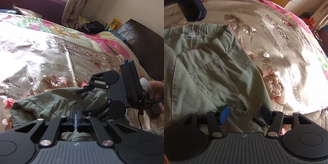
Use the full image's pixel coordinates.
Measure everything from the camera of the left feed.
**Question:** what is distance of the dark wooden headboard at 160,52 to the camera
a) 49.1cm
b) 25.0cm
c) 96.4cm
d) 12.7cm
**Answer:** c) 96.4cm

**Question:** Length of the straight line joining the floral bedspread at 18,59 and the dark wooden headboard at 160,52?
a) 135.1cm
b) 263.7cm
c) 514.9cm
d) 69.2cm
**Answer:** a) 135.1cm

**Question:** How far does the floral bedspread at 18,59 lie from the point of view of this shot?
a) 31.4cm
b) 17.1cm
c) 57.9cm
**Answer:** a) 31.4cm

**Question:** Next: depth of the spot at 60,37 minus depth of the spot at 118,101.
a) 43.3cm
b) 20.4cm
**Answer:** a) 43.3cm

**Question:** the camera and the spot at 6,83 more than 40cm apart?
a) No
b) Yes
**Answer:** a) No

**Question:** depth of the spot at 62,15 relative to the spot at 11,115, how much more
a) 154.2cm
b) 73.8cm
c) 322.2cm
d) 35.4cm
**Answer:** a) 154.2cm

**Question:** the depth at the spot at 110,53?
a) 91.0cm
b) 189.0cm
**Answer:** a) 91.0cm

